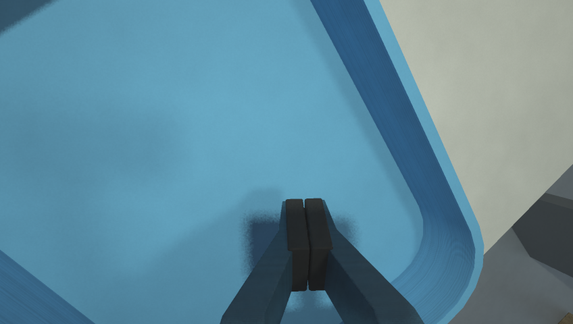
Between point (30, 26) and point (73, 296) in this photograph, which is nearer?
point (30, 26)

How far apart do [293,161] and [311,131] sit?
0.067 feet

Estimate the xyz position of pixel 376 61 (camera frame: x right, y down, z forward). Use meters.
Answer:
(0.041, -0.046, 0.118)

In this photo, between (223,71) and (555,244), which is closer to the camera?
(223,71)

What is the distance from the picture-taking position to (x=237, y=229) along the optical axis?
149 mm

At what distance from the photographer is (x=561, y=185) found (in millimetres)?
1358

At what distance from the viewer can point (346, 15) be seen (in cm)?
11.6

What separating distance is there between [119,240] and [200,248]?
41 mm

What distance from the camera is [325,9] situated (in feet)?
0.417

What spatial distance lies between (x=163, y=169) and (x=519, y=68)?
24.0 centimetres

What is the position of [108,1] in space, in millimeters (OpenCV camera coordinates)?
(-79, -71, 114)

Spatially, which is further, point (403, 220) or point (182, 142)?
point (403, 220)

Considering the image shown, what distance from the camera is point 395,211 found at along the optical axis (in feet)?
0.570

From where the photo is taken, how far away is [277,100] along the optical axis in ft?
0.459

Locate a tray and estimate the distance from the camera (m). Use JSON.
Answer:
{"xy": [209, 156], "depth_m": 0.137}

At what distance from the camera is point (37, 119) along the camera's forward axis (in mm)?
116

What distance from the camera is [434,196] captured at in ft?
0.492

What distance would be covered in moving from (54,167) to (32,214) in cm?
2.5
